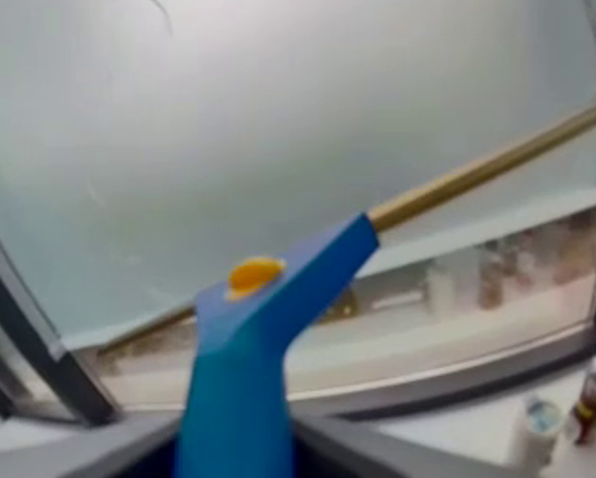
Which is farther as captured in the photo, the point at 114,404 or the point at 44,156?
the point at 114,404

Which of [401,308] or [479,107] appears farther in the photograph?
[401,308]

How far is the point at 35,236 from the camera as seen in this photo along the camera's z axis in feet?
1.905

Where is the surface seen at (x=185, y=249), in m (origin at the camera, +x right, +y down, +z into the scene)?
(-0.243, 0.020, 0.583)

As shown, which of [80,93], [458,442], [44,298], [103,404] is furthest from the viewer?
[103,404]

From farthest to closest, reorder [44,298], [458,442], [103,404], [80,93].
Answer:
[103,404] → [44,298] → [458,442] → [80,93]

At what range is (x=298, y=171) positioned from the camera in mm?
522

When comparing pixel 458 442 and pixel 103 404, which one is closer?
pixel 458 442

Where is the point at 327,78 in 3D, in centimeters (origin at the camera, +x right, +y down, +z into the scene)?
(5.7, -27.0, 46.5)

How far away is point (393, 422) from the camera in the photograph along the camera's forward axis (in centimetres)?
63.5

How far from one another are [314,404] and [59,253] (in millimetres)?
817

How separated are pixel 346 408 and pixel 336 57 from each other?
2.509ft

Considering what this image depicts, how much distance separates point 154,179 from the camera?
1.732ft

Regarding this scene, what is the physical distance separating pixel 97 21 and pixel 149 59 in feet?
0.499

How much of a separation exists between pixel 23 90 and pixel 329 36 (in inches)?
26.54

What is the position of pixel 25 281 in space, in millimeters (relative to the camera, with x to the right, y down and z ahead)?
(-859, 116, 643)

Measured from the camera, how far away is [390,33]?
17.13 inches

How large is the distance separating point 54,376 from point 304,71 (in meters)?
1.117

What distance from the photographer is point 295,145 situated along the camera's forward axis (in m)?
0.506

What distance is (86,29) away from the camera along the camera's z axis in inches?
16.25

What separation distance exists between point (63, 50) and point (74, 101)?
11.9cm

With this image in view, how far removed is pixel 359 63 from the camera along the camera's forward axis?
0.455 meters

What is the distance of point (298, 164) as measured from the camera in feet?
1.699
